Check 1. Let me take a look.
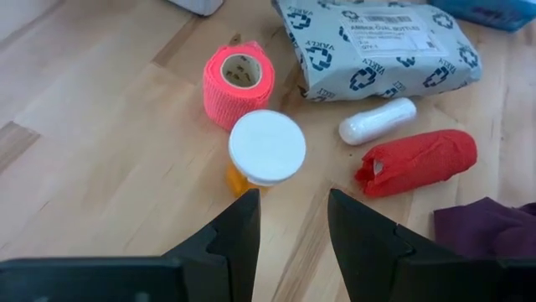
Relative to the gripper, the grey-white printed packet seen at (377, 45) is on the right.
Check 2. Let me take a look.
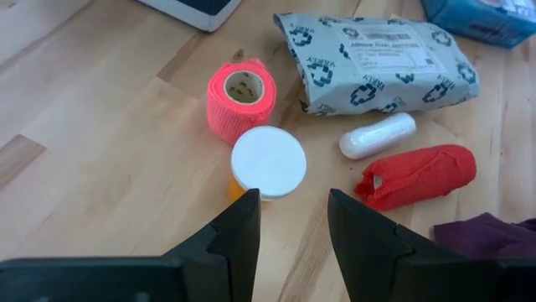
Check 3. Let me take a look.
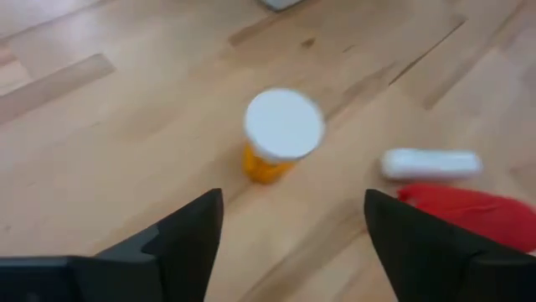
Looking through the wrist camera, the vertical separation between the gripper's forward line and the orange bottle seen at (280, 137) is 12 mm up.
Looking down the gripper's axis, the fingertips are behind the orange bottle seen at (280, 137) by 48 mm.
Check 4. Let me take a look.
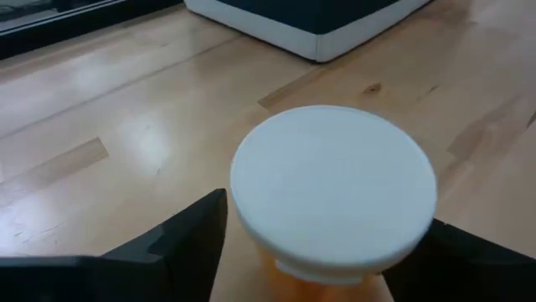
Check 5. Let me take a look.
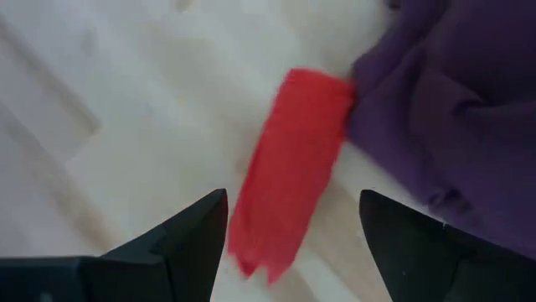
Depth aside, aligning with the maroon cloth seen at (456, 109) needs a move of 66 mm right and 35 mm up.
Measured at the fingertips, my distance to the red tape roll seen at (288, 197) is 59 mm.
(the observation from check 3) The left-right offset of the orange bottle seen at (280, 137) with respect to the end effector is 4 mm left.
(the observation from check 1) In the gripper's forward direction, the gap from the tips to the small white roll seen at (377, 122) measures 147 mm.
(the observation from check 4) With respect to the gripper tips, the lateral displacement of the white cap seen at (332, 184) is 5 mm right.
